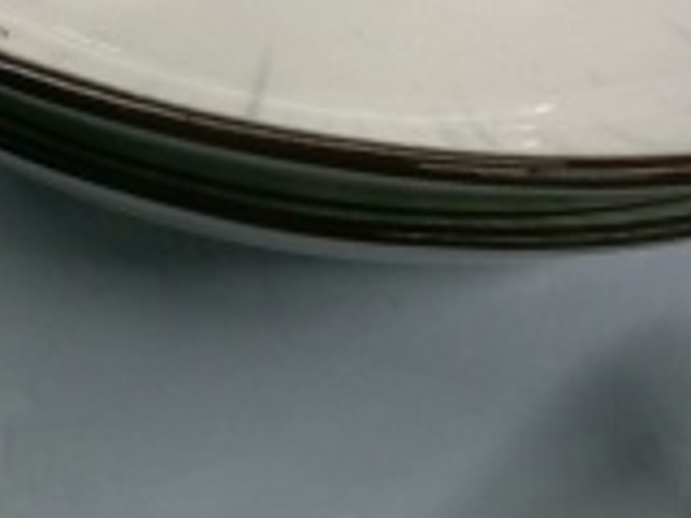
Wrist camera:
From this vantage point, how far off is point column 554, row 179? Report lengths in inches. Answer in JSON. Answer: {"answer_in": 2.7}
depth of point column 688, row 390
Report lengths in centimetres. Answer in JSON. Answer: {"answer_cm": 11.2}
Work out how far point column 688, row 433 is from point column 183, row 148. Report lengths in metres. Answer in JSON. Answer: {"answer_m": 0.072}
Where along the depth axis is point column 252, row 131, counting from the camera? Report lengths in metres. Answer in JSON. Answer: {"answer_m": 0.064}
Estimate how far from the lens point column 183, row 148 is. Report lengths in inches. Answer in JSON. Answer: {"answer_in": 2.5}
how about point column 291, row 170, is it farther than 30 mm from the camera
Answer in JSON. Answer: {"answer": true}
